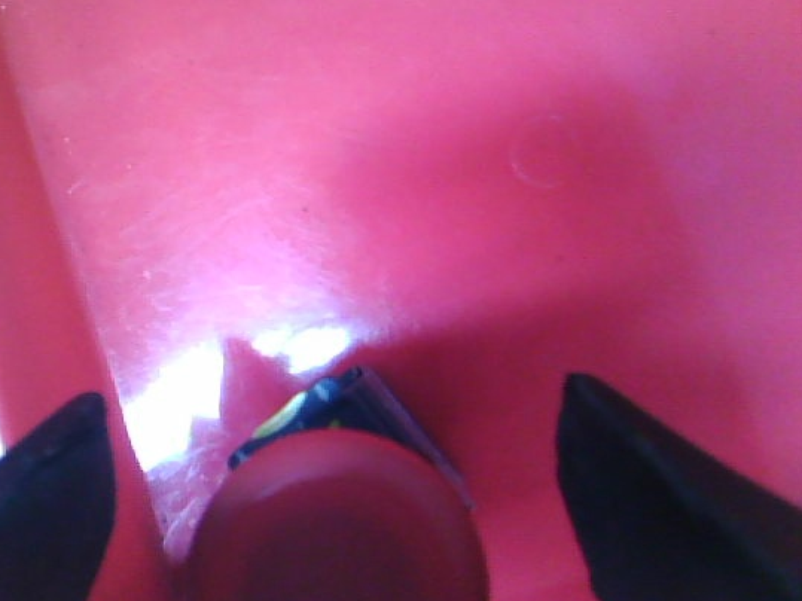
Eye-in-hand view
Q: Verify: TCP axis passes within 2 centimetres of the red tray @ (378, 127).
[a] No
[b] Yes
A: a
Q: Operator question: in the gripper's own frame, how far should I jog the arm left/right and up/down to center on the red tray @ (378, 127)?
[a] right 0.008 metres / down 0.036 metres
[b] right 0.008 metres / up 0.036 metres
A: b
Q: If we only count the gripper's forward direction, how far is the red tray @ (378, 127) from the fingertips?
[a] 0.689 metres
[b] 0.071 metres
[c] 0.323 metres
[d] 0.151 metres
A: b
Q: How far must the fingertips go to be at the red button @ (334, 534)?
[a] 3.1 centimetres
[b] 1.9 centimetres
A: a
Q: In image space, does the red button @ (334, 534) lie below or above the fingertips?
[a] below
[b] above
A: a
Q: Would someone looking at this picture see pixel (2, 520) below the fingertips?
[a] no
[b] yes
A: b
